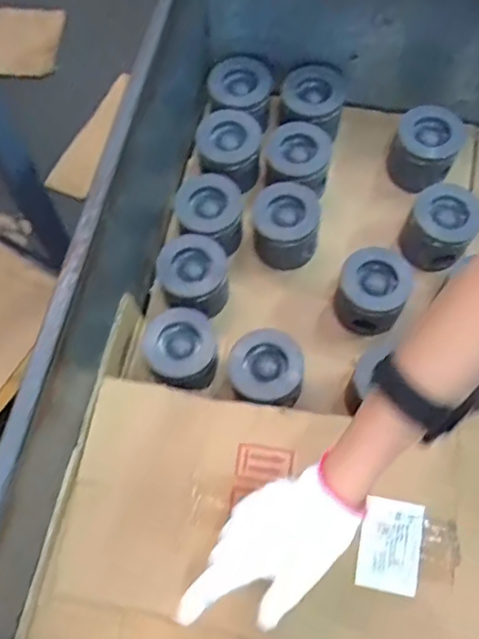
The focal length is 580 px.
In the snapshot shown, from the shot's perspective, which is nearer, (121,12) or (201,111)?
(201,111)

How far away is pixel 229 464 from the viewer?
63.1cm

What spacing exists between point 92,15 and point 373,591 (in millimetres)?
1504

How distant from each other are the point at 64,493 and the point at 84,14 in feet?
4.48

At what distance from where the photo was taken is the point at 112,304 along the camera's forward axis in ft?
2.33

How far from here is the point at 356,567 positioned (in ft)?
1.89

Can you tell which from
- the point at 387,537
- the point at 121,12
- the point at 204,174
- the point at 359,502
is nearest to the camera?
the point at 359,502

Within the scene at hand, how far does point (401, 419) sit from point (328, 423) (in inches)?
8.82

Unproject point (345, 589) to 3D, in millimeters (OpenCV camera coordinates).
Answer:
(107, 272, 569)

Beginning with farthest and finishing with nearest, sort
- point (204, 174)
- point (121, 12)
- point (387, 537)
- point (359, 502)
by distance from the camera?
point (121, 12)
point (204, 174)
point (387, 537)
point (359, 502)

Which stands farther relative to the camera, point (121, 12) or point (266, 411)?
point (121, 12)

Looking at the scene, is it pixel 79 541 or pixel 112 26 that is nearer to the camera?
pixel 79 541

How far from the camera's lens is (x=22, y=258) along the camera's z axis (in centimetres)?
117.0

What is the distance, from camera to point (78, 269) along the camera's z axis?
0.57m

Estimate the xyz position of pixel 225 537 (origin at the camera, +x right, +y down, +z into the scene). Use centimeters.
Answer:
(-1.2, 19.1, 49.6)

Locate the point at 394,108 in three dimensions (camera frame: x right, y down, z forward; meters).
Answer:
(0.242, -0.326, 0.953)

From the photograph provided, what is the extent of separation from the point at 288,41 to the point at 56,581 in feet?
2.60

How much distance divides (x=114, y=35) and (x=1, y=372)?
93.3 centimetres

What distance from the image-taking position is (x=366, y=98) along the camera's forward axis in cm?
94.5

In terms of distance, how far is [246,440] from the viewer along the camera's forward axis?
645 mm

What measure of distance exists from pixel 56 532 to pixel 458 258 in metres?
0.61

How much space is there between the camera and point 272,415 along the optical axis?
64.8 centimetres

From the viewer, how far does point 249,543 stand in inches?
19.14
